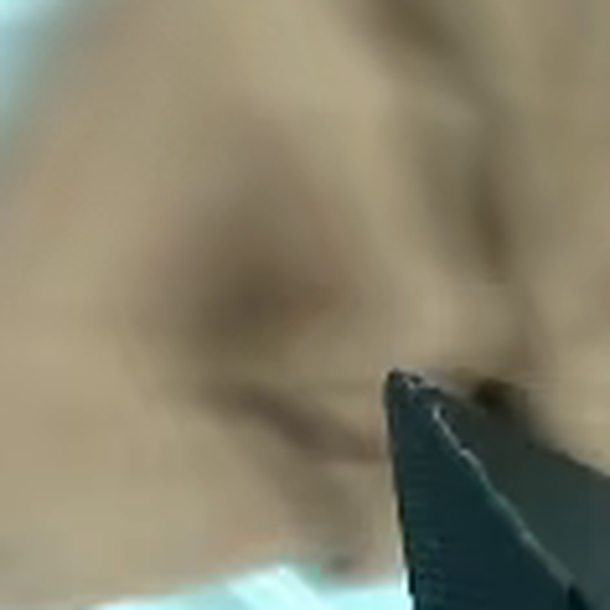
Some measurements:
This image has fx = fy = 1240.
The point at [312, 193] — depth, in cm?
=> 31.6 cm.
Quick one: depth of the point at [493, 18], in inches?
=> 13.2 in.
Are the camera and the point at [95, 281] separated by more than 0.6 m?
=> No.
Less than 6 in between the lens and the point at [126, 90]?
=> No.
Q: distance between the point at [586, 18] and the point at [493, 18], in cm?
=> 3.9 cm.
